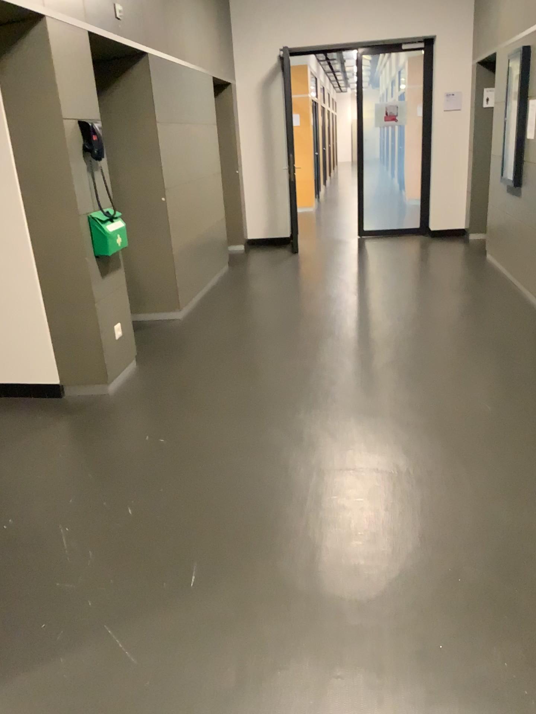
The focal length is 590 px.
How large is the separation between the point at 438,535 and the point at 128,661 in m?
1.15

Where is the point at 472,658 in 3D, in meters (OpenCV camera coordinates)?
(0.58, 0.88, 1.69)

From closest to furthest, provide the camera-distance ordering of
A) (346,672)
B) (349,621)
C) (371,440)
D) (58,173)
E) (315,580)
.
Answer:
1. (346,672)
2. (349,621)
3. (315,580)
4. (371,440)
5. (58,173)

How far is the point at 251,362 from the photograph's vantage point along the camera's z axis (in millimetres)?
3998

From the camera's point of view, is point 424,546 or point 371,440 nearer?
point 424,546

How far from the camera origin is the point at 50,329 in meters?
3.57

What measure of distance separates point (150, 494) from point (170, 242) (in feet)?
9.12

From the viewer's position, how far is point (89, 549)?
2254mm

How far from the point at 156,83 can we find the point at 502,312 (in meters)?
3.24

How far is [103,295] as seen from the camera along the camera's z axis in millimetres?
3664

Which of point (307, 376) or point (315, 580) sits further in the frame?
point (307, 376)

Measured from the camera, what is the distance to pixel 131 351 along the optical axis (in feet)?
13.4

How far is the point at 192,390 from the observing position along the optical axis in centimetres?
362

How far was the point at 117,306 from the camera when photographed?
3.84m

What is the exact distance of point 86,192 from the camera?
3.39m

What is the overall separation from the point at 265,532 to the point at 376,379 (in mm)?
1560

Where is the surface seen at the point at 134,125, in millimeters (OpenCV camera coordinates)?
(-1039, -1751, 4652)

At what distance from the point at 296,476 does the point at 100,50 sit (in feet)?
11.8

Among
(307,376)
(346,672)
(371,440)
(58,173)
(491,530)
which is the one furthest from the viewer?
(307,376)

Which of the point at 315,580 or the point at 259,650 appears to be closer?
the point at 259,650

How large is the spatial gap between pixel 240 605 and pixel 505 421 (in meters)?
1.72

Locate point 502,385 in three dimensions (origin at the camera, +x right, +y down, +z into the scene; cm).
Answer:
(134, 20, 339)

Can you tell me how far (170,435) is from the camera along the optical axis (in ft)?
10.1
